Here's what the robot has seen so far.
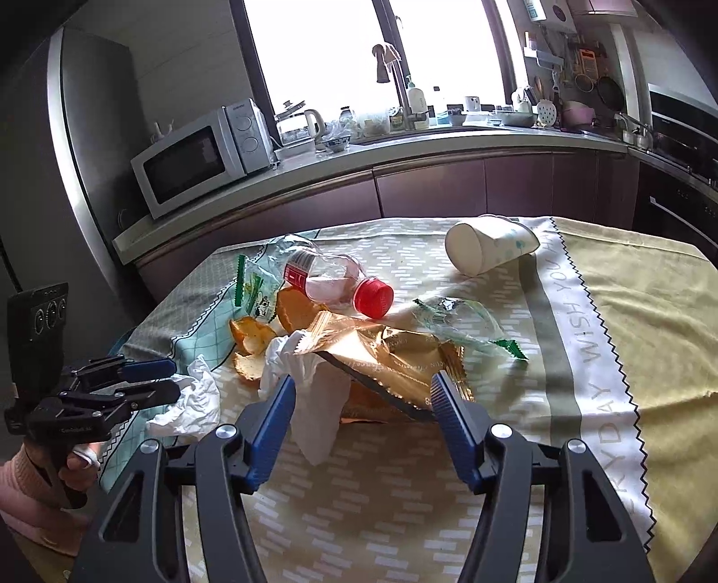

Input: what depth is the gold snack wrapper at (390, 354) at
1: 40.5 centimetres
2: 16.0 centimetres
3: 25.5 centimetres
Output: 2
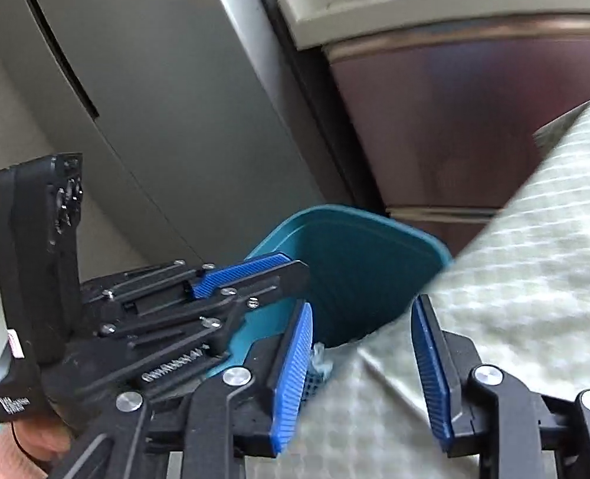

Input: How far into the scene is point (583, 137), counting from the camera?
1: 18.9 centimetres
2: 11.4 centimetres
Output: 1
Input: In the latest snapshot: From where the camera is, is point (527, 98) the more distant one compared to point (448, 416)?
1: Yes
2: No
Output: 1
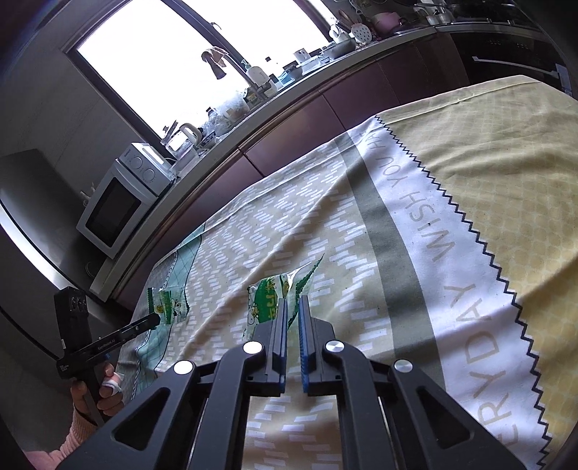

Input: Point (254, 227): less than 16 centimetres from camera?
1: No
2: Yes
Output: 1
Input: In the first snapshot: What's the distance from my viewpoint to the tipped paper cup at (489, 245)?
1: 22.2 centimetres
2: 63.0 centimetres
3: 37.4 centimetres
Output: 1
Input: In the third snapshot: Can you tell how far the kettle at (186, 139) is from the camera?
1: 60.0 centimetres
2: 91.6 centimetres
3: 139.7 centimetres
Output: 2
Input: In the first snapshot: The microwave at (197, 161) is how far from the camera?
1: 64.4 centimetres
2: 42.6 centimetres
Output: 1
